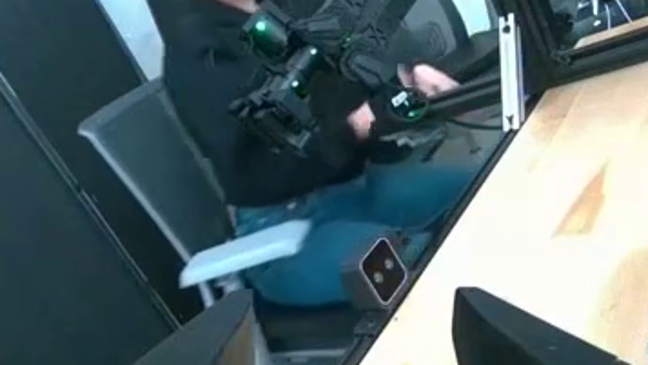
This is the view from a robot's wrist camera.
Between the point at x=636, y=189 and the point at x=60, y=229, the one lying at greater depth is the point at x=60, y=229.
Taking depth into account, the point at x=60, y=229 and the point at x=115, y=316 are twenty-nine centimetres apart.
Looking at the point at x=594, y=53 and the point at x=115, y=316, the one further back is the point at x=115, y=316.
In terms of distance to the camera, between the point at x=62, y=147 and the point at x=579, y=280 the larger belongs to the point at x=62, y=147.
